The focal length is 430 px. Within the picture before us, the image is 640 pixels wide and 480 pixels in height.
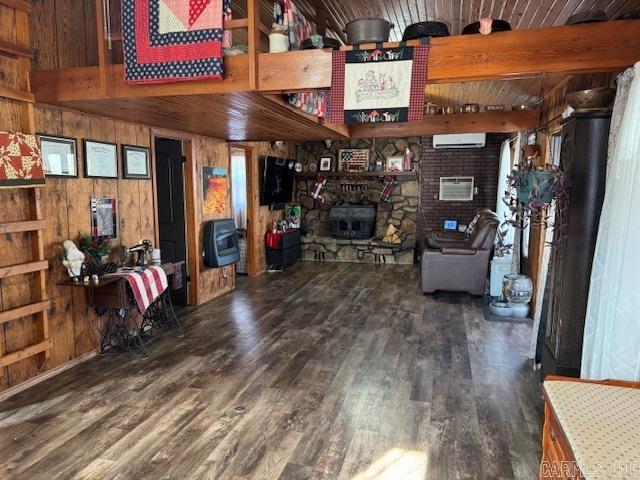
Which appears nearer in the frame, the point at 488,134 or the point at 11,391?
the point at 11,391

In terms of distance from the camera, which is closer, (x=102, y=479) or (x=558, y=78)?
(x=102, y=479)

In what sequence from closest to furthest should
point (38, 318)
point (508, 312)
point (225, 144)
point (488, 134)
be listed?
point (38, 318) < point (508, 312) < point (225, 144) < point (488, 134)

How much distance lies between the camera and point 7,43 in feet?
9.54

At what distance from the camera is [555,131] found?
3.96m

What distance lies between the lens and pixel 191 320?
15.5 ft

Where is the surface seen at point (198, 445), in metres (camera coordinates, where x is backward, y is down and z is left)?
(-2.44, 1.16, 0.69)

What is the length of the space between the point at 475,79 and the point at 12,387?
12.3 feet

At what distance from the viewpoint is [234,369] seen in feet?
11.4

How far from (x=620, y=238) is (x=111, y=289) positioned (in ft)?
11.6

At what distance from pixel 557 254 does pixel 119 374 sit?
133 inches

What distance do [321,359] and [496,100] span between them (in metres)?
4.33

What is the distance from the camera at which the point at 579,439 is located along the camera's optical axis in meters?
1.41

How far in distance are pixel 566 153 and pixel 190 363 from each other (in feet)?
10.6

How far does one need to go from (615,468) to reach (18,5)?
13.6 ft

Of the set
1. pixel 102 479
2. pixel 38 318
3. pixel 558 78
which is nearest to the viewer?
pixel 102 479

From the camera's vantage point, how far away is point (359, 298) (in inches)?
223

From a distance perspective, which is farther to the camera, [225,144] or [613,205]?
[225,144]

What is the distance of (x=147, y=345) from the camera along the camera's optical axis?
13.2 feet

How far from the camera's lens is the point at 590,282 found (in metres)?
2.59

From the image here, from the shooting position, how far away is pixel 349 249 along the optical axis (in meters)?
8.42

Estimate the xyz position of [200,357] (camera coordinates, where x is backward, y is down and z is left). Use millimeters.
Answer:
(-3727, 1014, 1031)

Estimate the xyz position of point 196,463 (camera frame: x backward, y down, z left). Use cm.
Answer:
(-229, 118, 65)
